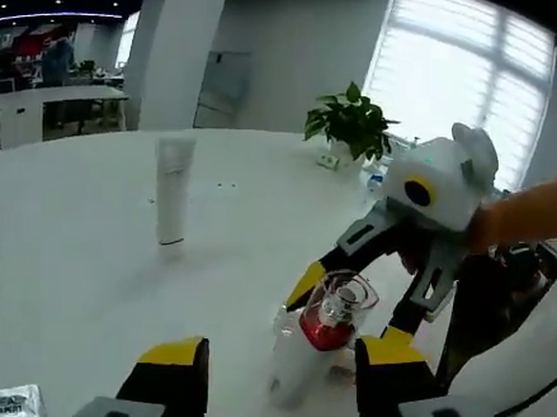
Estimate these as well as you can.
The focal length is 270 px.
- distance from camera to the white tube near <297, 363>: 0.6 ft
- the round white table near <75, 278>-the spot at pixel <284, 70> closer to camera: The round white table near <75, 278>
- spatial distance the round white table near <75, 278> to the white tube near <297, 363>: 1.0 ft
